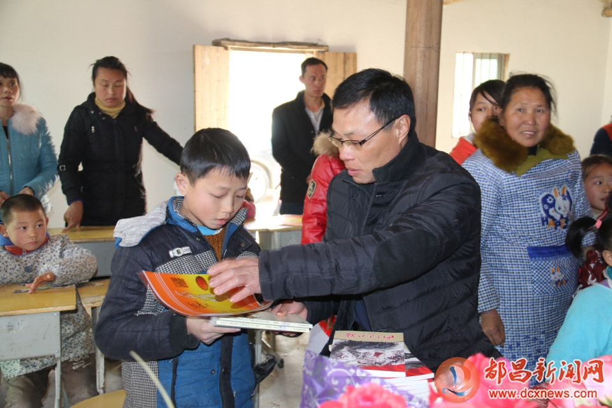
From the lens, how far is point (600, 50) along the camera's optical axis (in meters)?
9.72

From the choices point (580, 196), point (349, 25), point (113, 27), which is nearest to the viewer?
point (580, 196)

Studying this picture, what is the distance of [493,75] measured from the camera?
9.14 metres

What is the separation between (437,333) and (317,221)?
1538mm

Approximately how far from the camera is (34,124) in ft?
12.4

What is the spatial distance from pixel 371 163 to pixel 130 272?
773 millimetres

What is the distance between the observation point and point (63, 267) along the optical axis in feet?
9.57

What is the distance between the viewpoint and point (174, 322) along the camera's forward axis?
144cm

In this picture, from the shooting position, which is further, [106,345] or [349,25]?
[349,25]

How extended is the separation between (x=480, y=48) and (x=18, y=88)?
7.22 m

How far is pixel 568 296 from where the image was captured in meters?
2.40

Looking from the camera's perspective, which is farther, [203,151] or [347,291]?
[203,151]

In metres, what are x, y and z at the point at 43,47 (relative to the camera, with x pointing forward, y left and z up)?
(6.03, 3.03, 1.80)

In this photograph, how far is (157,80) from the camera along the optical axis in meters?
6.69

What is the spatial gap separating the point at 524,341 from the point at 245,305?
1603 millimetres

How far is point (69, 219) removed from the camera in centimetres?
383

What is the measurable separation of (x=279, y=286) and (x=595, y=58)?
10.5m

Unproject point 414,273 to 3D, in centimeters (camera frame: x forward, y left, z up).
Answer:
(124, -26, -16)

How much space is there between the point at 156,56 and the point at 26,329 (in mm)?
4793

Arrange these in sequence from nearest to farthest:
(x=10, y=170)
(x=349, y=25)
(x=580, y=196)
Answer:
(x=580, y=196), (x=10, y=170), (x=349, y=25)

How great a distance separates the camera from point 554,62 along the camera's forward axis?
9289mm

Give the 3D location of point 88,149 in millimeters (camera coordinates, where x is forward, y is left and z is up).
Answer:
(3943, 1642, 411)

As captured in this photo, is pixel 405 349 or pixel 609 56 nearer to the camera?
pixel 405 349
